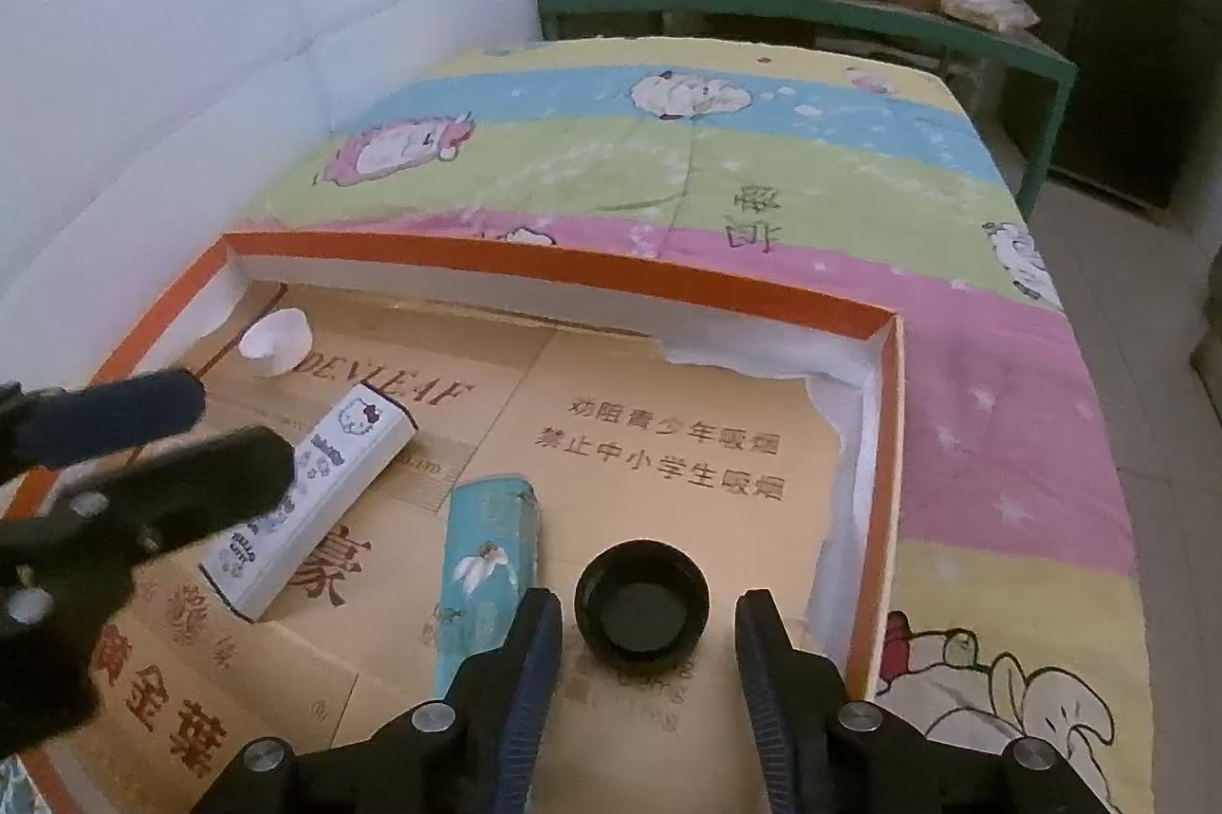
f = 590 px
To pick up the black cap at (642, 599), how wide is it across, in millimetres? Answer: 30
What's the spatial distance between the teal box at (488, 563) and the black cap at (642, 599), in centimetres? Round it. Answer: 4
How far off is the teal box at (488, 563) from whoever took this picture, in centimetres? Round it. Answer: 13
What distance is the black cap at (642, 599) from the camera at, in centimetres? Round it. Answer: 14
